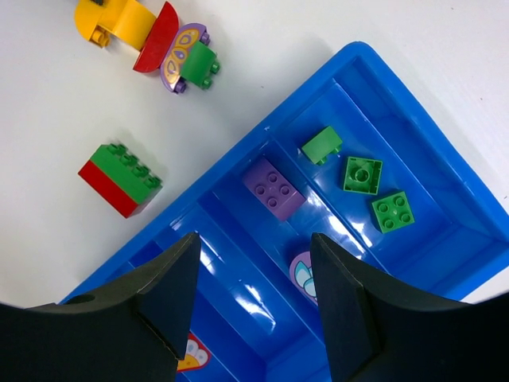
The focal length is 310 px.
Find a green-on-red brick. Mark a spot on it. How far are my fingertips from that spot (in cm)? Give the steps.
Where the fingertips would meet: pixel (254, 240), depth ≈ 14.9 cm
Green-on-red brick: pixel (120, 179), depth ≈ 29.3 cm
Forward = object depth - fingertip depth = 29.3 - 14.9 = 14.4 cm
Right of the fingertips ≈ -12.9 cm
Down from the fingertips ≈ -3.6 cm
Total distance = √(forward² + right² + down²) = √(14.4² + (-12.9)² + (-3.6)²) = 19.7 cm
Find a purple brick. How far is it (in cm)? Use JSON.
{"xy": [274, 189], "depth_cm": 29.0}
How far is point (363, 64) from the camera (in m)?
0.218
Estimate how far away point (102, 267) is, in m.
0.252
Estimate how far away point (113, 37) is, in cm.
30.6
